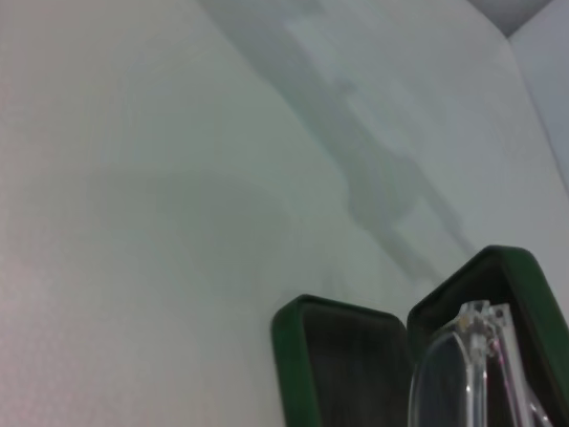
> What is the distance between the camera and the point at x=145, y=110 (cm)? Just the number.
27.5
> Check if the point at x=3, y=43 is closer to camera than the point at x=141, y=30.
yes
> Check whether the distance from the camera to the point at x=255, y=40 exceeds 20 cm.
yes
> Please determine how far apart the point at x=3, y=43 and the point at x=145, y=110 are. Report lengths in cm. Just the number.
5.9
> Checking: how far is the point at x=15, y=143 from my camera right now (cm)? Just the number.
22.3
